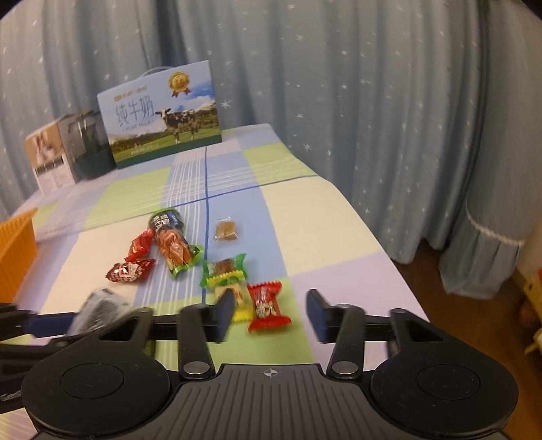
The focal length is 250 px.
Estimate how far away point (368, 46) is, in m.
0.66
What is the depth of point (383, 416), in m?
0.04
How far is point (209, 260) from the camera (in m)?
0.25
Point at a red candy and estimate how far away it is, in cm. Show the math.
Position in the image: (267, 306)
Edges: (263, 282), (270, 330)
Size in pixels = sqrt((270 - 263)**2 + (330 - 282)**2) = 49 px
Real size ~ 3.7 cm
Distance from the camera = focal length * real size / size in pixels = 250 * 3.7 / 49 = 18.9 cm
